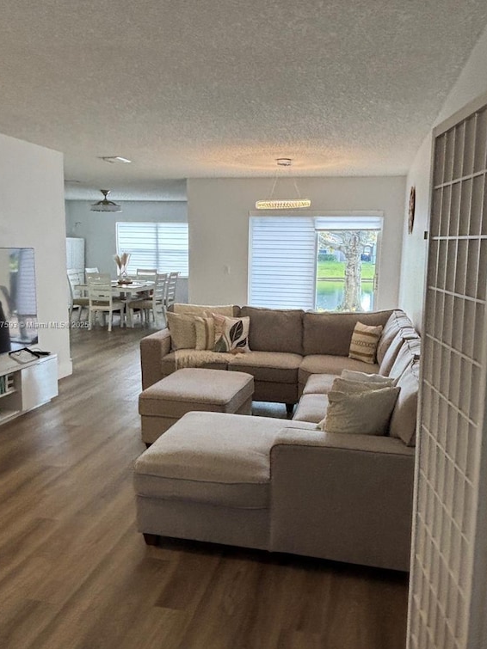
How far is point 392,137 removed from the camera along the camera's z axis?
13.8ft

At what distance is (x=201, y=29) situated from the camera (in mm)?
2171

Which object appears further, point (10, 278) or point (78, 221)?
point (78, 221)

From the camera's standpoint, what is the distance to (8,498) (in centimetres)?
301

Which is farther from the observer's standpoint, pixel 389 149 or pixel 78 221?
pixel 78 221

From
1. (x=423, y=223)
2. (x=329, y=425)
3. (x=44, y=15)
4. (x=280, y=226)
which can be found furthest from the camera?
(x=280, y=226)

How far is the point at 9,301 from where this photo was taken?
4353mm

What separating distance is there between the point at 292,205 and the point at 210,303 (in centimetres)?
220

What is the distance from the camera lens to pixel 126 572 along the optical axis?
2.35 m

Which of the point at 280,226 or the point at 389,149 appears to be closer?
the point at 389,149

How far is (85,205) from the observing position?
36.9 feet

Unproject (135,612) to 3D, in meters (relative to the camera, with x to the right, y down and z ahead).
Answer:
(-0.43, 1.14, 2.09)

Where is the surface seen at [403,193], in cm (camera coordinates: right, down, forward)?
(196, -160, 641)

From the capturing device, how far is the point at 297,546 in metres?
2.38

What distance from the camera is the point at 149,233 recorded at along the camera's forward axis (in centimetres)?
1117

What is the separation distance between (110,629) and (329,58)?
8.61 feet

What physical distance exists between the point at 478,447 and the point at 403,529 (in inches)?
50.2

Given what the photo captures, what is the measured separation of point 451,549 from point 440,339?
0.56m

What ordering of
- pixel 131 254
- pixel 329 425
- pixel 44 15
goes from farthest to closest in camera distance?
pixel 131 254
pixel 329 425
pixel 44 15

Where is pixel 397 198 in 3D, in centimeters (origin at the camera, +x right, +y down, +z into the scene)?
(190, -156, 644)

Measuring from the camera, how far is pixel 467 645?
1200mm

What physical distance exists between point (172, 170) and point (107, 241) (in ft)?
17.9

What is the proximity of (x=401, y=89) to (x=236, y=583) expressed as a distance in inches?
107
